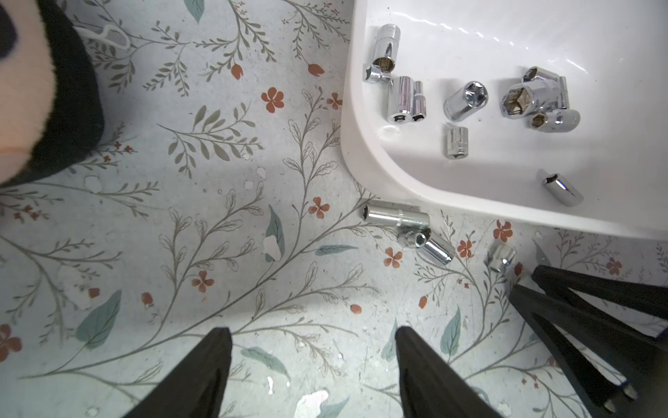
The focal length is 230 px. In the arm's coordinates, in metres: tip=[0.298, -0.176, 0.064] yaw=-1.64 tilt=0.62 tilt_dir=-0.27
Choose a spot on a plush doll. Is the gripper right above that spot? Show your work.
Plush doll: pixel (52, 118)
Going straight down, the gripper lands at: (306, 301)
Offset right in the image ≈ -0.110 m
Offset up in the image ≈ 0.085 m
Image right, in the arm's axes = (cos(yaw), sin(yaw)) = (cos(-1.64), sin(-1.64)) = (-0.069, -0.998)
Image up, in the arm's axes = (-sin(yaw), cos(yaw)) = (0.998, -0.069)
Move = offset right × image right + offset up × image up = -0.110 × (-0.069, -0.998) + 0.085 × (0.998, -0.069) = (0.092, 0.104) m
Goal = tip + move = (0.298, -0.176) + (0.092, 0.104) = (0.390, -0.072) m
Distance to move = √(0.092² + 0.104²) = 0.139 m
Lined up (within 0.02 m)? 0.139 ≥ 0.02, so no
